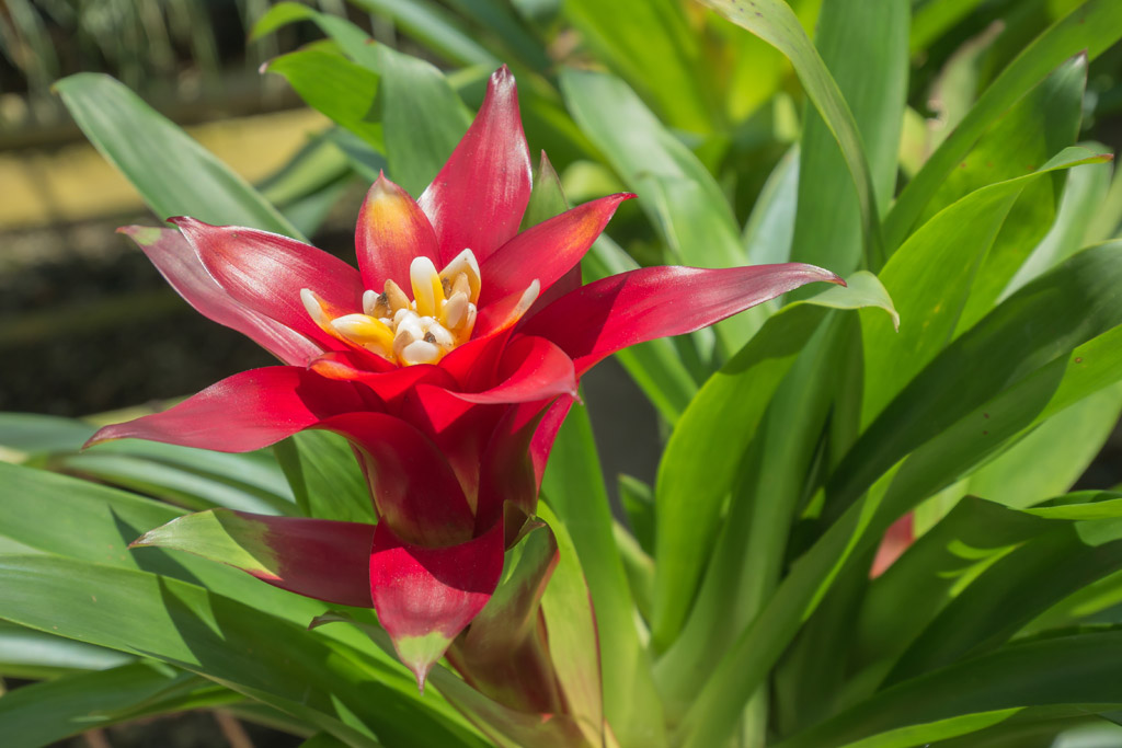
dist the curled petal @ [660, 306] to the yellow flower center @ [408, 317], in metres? 0.054 metres
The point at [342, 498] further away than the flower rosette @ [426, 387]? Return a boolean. true
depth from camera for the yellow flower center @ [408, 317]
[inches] 10.5 inches
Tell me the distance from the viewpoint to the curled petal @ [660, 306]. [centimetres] 26.9 centimetres
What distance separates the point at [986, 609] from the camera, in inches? 15.1 inches
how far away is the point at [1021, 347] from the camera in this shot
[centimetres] 36.3 centimetres
